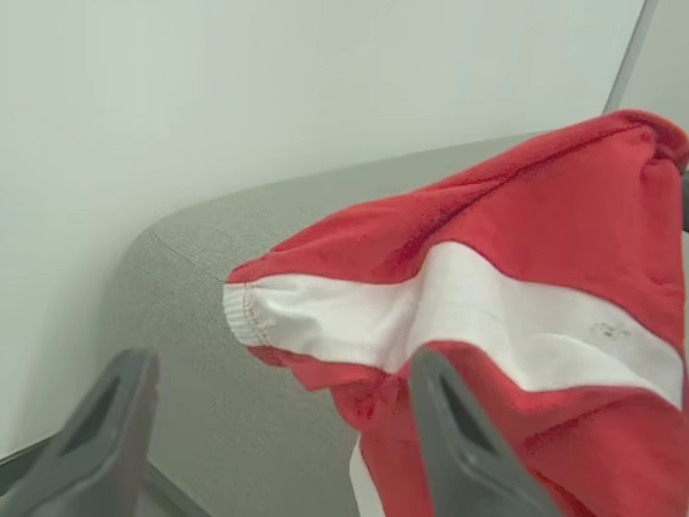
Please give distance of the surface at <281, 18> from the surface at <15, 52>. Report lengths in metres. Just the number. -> 0.31
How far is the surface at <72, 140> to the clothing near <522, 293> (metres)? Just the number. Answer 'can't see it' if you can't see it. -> 0.49
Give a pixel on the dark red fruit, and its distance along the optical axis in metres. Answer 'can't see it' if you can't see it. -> can't see it
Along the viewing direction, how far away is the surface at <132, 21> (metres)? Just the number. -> 0.58
